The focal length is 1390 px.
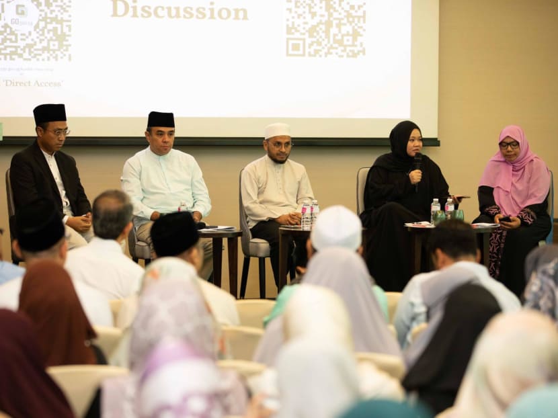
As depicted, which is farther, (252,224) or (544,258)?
(252,224)

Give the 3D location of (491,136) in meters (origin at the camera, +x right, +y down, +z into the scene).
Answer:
(1.84, -0.62, 12.01)

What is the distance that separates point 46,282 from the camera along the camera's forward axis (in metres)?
3.85

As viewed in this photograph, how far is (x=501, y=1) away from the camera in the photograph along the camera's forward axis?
11900mm

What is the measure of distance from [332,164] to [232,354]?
24.2ft

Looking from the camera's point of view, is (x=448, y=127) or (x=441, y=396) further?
(x=448, y=127)

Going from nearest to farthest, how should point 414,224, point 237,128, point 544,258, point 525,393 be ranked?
point 525,393 → point 544,258 → point 414,224 → point 237,128

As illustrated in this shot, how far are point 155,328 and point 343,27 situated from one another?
8576mm

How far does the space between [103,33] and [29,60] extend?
0.61m

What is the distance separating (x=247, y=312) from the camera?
5.09 meters

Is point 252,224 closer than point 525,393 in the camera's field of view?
No

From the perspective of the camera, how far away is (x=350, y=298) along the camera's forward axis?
4.21 metres

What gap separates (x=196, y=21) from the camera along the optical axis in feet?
36.1

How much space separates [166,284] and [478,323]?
1.02 meters

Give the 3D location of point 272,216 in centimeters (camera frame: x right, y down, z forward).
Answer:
(-5, 6, 1009)

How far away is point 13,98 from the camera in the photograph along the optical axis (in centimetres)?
1061

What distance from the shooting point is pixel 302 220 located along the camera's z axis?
9.66 meters

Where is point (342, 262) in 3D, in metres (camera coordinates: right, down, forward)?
(0.19, 0.16, 4.24)

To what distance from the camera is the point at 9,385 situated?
2.96m

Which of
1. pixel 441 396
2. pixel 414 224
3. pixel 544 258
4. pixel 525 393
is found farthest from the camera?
pixel 414 224

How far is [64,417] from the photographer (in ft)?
10.2

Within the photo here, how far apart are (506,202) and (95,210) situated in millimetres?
5081

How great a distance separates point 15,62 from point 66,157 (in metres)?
1.33
